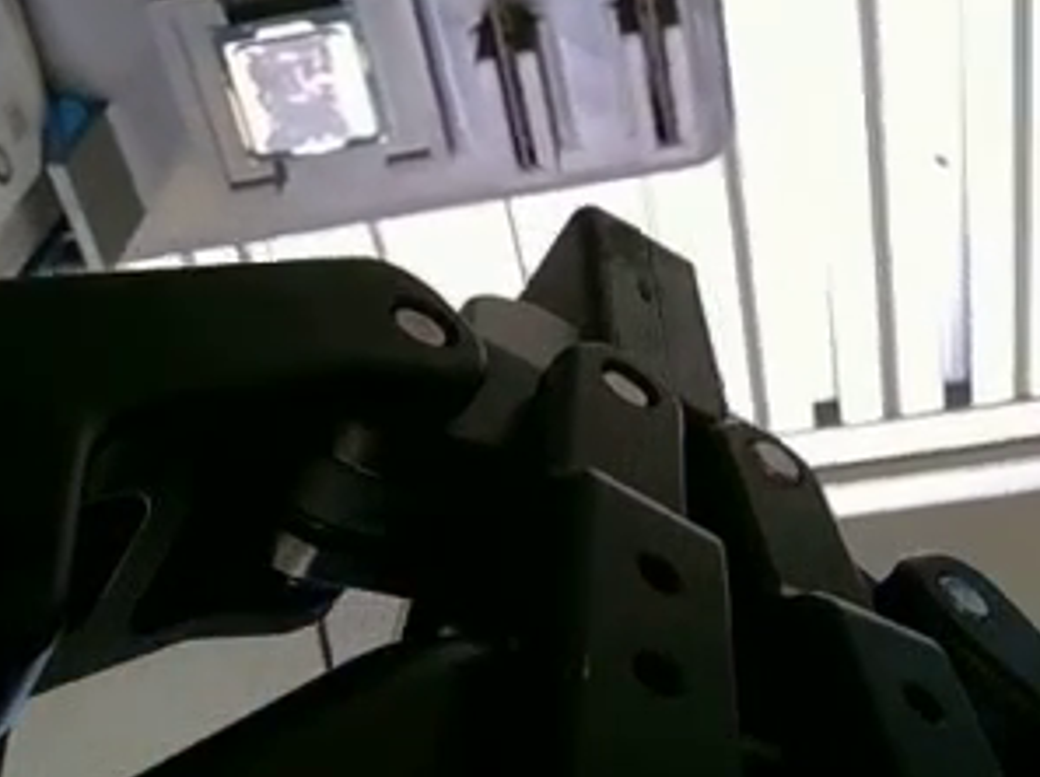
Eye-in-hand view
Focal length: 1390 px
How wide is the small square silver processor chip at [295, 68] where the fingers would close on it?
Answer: 35 mm.
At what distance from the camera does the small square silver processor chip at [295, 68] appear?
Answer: 347 mm.
